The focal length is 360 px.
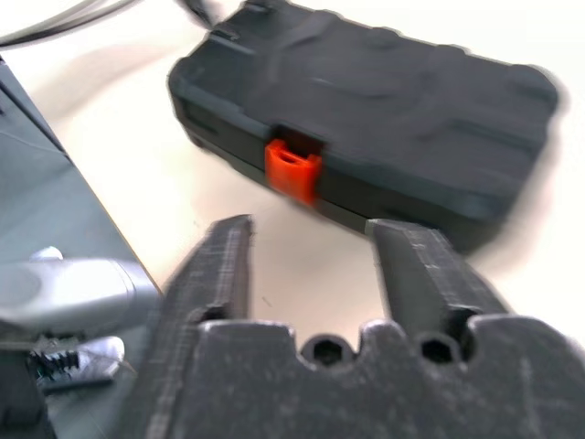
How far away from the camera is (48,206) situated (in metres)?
1.217

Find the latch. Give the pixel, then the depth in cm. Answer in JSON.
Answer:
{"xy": [294, 168], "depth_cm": 18.8}

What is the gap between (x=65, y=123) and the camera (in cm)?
30.8

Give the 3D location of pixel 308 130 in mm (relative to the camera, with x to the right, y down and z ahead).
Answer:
(11, -47, 195)

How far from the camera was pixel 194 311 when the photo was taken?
71 mm

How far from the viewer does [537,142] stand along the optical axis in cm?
18.4

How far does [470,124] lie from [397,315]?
14.9 cm

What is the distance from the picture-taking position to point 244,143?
0.215 metres

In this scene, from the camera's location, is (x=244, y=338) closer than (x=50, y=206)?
Yes

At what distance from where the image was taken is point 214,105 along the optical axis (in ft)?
0.713

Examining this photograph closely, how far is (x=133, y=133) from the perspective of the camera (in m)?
0.295

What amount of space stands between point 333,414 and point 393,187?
0.141 metres

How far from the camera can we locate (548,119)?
7.59 inches

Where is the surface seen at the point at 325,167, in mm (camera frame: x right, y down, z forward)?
(19, -26, 188)

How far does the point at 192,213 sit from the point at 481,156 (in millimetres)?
180

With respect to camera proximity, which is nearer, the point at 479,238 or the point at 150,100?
the point at 479,238

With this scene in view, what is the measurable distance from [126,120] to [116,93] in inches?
1.55
